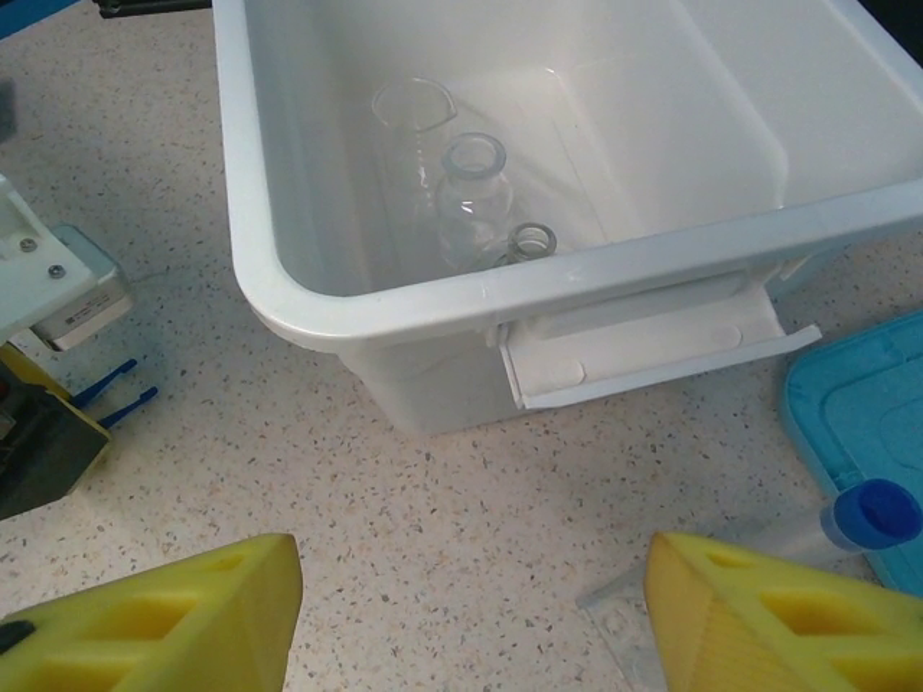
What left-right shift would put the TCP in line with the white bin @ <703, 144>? About 0.122 m right, I think.
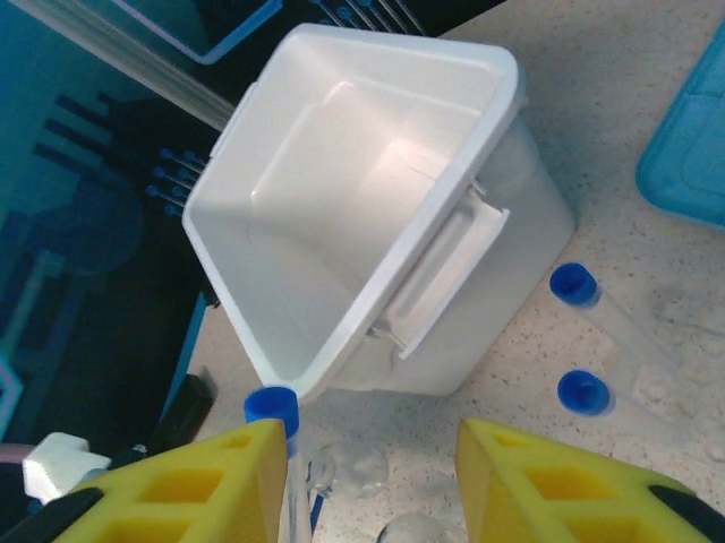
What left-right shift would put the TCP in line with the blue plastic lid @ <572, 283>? About 0.080 m right, I think.
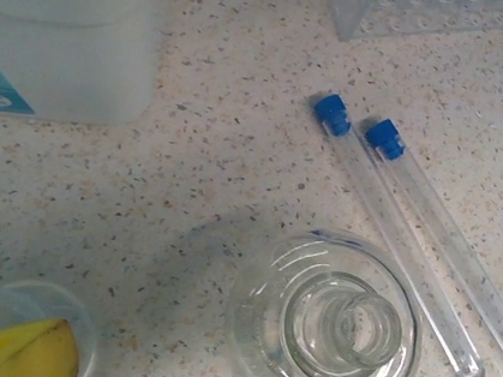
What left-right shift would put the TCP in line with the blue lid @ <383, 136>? About 0.048 m right, I think.
